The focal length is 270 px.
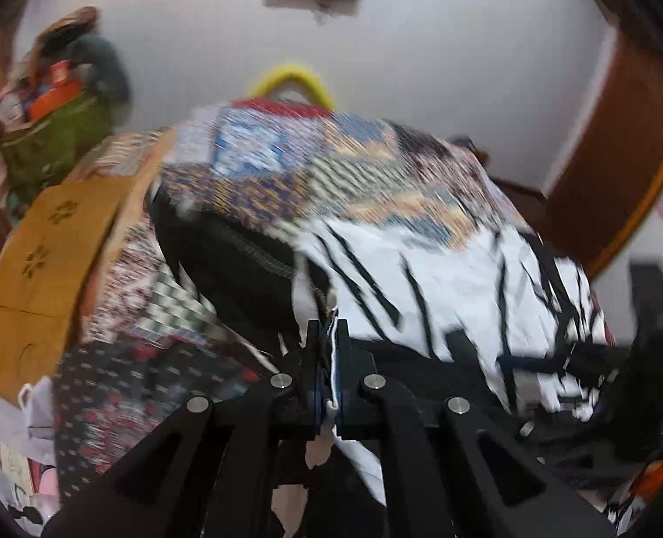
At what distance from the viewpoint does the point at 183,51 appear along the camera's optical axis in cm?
79.8

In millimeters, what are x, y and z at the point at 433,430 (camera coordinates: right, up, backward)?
(28, -44, -60)

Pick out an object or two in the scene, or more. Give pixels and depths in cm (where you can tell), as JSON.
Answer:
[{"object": "orange wooden board", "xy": [50, 258]}, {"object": "dark floral cloth", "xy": [121, 398], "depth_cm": 16.1}, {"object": "white wall", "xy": [415, 66], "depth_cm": 103.6}]

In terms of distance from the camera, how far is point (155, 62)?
788mm

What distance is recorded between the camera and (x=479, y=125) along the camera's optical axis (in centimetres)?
133.3

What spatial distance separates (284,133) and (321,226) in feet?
1.007

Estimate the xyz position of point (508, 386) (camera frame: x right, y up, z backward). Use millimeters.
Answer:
(160, -107, -189)

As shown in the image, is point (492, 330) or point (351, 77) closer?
point (492, 330)

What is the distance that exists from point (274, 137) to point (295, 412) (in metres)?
0.504

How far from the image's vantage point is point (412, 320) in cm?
23.0

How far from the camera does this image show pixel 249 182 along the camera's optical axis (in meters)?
0.433

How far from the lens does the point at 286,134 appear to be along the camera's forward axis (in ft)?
1.620

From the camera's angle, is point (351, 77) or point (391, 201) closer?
point (391, 201)

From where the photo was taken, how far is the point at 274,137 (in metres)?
0.465

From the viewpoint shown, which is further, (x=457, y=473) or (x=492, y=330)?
(x=492, y=330)

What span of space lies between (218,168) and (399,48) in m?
1.166

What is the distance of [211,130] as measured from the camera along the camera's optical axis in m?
0.445

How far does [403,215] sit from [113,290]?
0.409 meters
